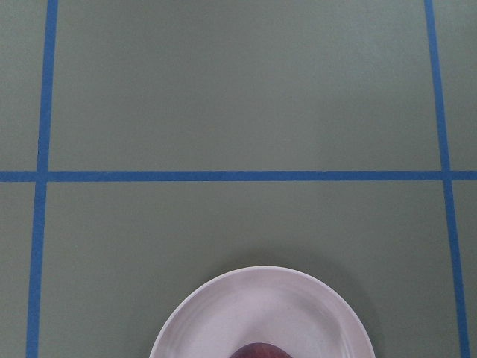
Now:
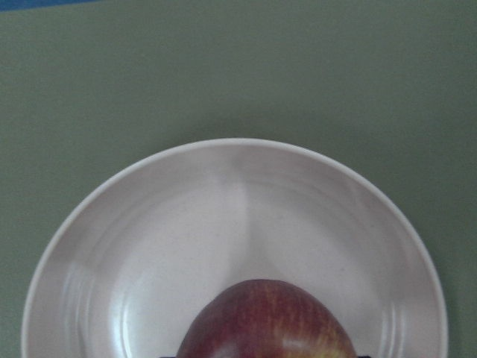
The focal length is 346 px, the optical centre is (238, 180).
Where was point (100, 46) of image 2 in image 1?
[196, 207]
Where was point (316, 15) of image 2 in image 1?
[310, 201]
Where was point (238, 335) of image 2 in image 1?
out of view
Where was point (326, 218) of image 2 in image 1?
[313, 312]
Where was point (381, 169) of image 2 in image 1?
[343, 285]
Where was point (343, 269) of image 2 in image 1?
[321, 343]
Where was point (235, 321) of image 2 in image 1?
out of view
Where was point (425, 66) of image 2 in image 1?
[365, 231]
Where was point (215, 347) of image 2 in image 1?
out of view
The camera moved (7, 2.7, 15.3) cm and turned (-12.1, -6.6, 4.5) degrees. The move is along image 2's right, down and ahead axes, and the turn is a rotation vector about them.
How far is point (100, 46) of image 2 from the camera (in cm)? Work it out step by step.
Match in image 1: (196, 207)
Lens distortion: small
Corrected for the turn = (196, 207) rotated by (12.1, 6.6, -4.5) degrees = (235, 135)
Shift in x = 235 - 100 = 135 px
Pixels from centre = 235 - 238 = -3 px
Depth = (focal length · move right - pixels from centre · move ahead) / shift = (346 · 7 - (-3) · 15.3) / 135 = (2422 - (-45.9)) / 135 = 2467.9 / 135 = 18.3 cm
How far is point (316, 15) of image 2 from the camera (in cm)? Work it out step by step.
Match in image 1: (310, 201)
Lens distortion: small
Corrected for the turn = (310, 201) rotated by (12.1, 6.6, -4.5) degrees = (353, 119)
Shift in y = 119 - 15 = 104 px
Pixels from centre = 119 - 180 = -61 px
Depth = (focal length · move down - pixels from centre · move ahead) / shift = (346 · 2.7 - (-61) · 15.3) / 104 = (934.2 - (-933.3)) / 104 = 1867.5 / 104 = 18.0 cm
